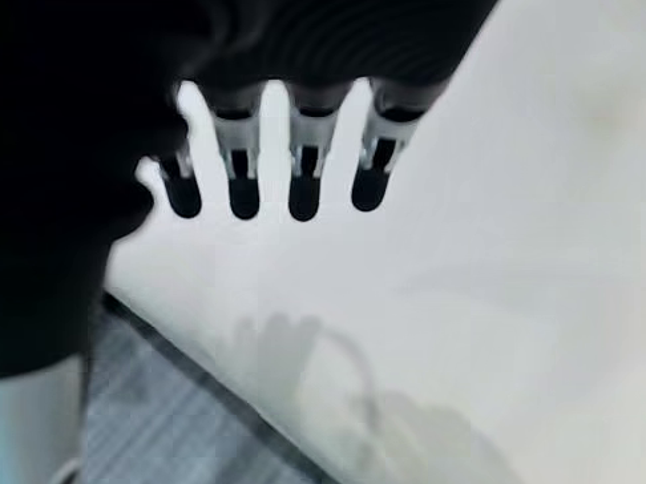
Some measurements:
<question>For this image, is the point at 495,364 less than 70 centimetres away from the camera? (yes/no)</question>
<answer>Yes</answer>
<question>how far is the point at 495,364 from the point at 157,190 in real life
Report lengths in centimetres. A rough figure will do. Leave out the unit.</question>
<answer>34</answer>
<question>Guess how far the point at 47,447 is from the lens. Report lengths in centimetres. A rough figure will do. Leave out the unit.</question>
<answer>6</answer>
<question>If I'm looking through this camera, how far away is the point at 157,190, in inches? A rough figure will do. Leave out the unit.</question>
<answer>16</answer>
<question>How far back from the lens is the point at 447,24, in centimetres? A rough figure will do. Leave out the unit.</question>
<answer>8</answer>
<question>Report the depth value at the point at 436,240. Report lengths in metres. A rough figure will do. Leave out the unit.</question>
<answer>0.37</answer>
